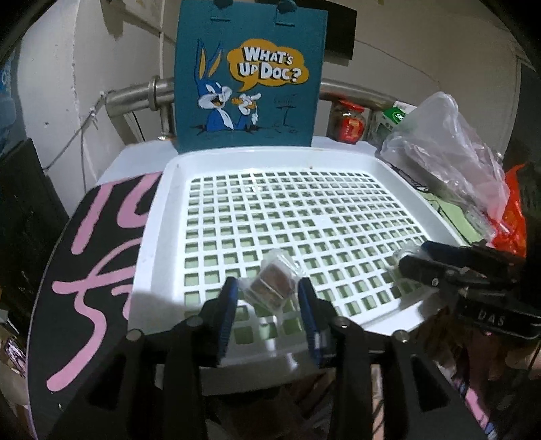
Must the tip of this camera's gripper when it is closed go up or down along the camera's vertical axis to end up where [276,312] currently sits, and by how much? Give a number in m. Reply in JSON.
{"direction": "down", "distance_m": 0.020}

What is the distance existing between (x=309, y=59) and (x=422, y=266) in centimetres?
36.1

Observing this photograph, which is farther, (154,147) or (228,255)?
(154,147)

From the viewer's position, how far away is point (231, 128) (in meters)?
0.334

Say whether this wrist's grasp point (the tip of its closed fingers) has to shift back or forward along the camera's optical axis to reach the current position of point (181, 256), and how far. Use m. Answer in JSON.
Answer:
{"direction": "forward", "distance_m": 0.025}

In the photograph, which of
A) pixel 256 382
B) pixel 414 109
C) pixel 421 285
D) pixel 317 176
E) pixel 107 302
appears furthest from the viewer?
pixel 414 109

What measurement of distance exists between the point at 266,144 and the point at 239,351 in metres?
0.345

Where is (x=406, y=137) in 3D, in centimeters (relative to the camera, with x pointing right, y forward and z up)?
(29.0, 33.5, 19.1)

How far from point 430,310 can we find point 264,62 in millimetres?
397

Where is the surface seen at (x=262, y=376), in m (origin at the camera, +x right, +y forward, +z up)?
(-0.002, 0.079, -0.069)

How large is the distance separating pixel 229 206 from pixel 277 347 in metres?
0.140

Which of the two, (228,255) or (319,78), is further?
(319,78)

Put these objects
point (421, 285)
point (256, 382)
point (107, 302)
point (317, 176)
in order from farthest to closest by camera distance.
1. point (317, 176)
2. point (421, 285)
3. point (107, 302)
4. point (256, 382)

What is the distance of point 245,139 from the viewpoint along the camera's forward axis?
1.155 feet

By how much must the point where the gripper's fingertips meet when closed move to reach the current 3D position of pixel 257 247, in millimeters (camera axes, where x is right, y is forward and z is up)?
(-8, 40, 20)

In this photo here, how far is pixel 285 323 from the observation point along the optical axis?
0.409ft

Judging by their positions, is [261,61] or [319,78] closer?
[261,61]

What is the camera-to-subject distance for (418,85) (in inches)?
49.85

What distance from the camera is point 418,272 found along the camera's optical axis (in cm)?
13.1

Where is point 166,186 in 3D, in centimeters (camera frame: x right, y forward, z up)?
(-10.0, 18.5, 4.2)

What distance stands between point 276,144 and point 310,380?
14.46 inches

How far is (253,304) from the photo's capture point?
0.434 feet

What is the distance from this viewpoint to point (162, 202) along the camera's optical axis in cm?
16.6

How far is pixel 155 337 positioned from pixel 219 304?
36mm

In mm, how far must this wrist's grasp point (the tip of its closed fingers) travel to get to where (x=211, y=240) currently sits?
67

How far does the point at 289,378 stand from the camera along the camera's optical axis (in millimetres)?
79

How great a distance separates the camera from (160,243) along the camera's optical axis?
0.138 meters
